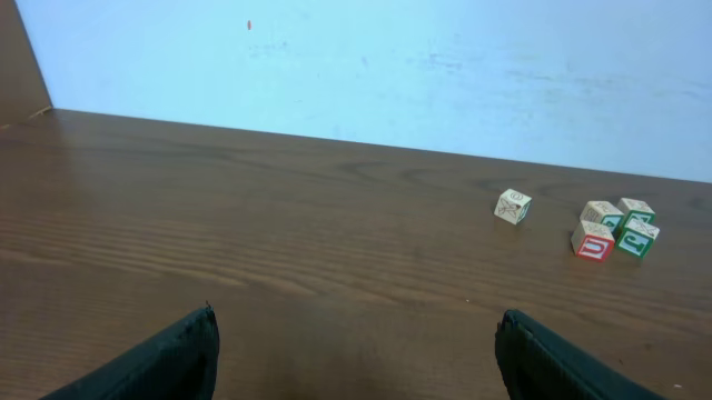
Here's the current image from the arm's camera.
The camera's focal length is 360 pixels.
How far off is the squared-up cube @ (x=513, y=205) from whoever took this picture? 436 millimetres
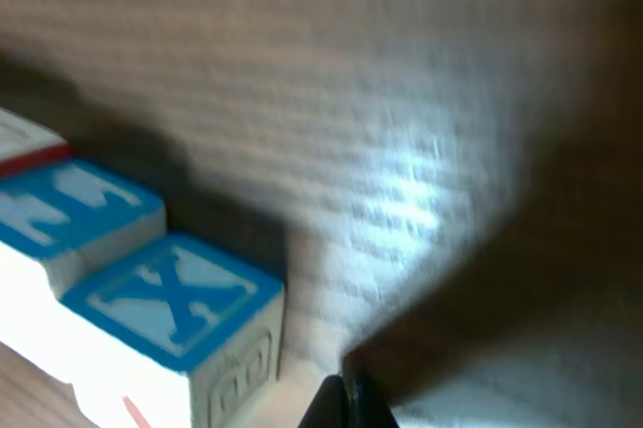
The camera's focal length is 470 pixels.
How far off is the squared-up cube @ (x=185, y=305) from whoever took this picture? 83 millimetres
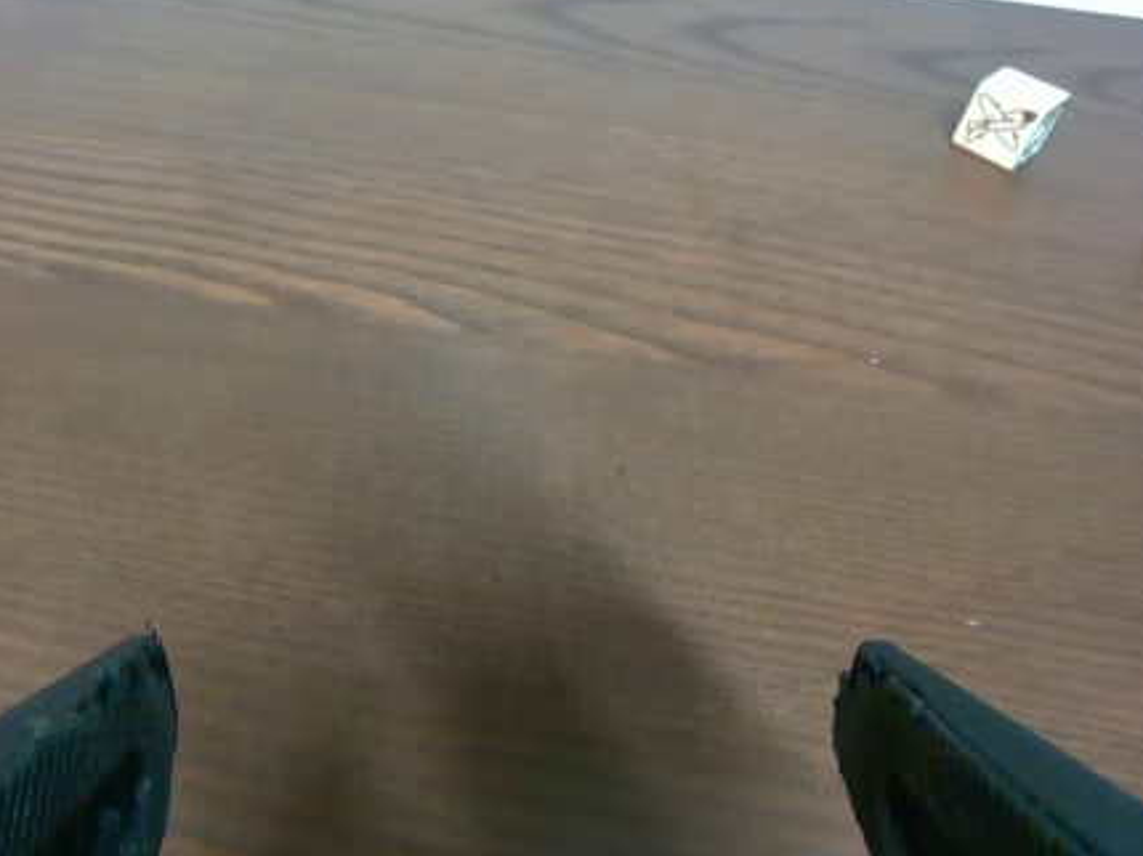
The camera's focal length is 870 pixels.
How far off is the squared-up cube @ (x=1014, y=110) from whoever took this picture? 365 millimetres
